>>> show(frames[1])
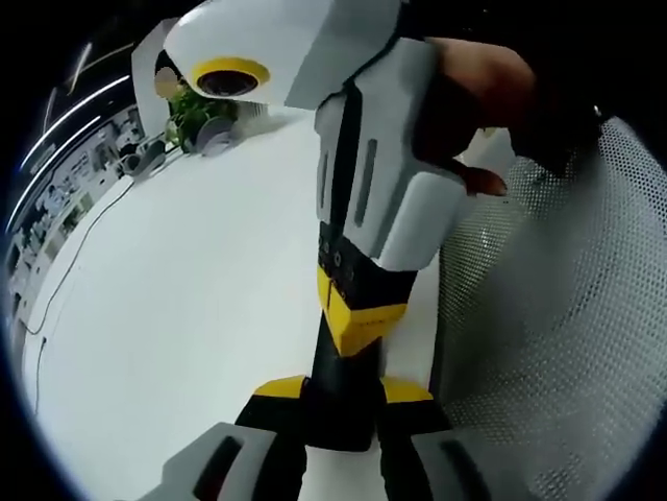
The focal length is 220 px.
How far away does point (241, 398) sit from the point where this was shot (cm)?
11.6 cm
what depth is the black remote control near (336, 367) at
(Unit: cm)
10.8 cm
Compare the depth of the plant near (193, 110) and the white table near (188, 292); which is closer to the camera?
the white table
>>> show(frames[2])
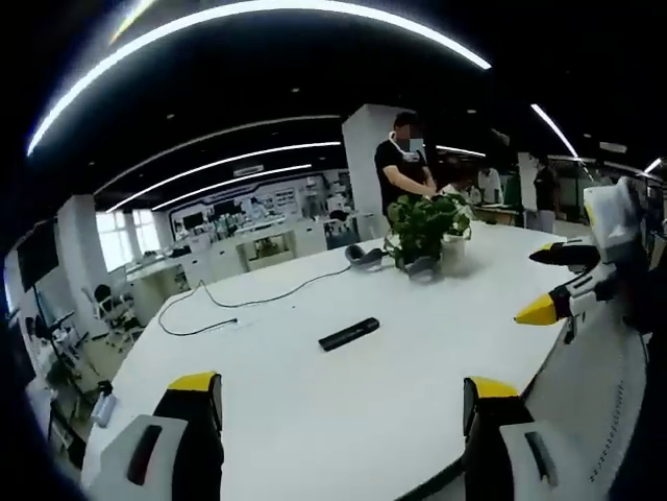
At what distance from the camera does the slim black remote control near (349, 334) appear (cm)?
48.6 cm
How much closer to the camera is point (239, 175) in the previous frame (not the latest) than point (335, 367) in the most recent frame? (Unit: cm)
9.7 cm
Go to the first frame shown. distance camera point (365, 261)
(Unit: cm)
6.9 cm
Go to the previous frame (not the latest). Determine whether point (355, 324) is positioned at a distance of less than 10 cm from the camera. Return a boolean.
true
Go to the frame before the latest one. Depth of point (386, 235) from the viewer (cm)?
5.5 cm
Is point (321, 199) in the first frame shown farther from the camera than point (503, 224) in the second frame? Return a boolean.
false
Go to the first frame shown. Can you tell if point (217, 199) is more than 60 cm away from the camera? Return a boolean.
false
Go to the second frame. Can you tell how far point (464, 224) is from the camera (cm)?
74.8 cm
